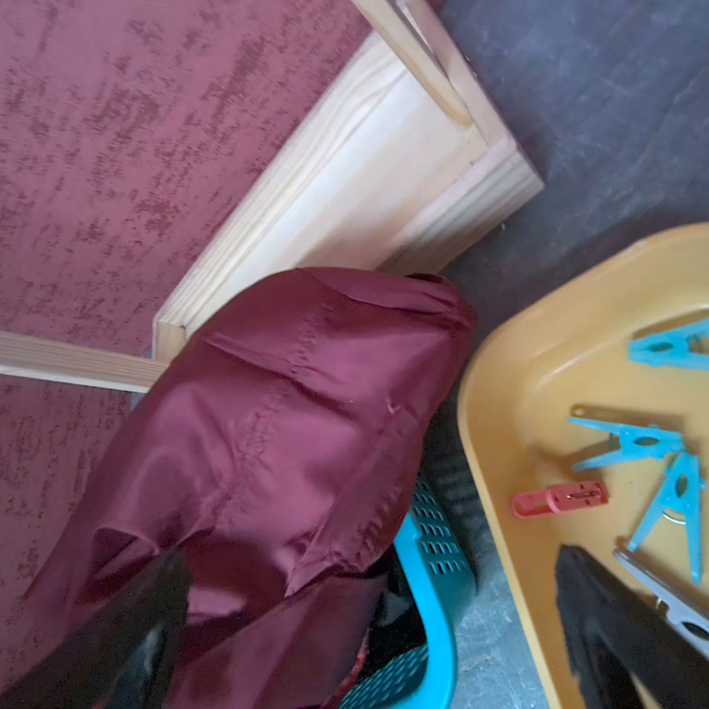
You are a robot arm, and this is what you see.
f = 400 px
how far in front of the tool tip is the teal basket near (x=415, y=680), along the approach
Approximately 40 mm
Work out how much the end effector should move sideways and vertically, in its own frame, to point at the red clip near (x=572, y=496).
108 mm to the right / 72 mm down
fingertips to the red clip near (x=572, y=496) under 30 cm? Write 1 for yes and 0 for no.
1
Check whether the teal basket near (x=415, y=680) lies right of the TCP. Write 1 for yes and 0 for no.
1
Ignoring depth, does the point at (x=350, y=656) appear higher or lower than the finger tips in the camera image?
Lower
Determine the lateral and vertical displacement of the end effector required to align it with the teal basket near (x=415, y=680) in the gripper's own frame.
22 mm to the right / 127 mm down
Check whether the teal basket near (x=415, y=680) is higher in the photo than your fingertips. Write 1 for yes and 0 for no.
0
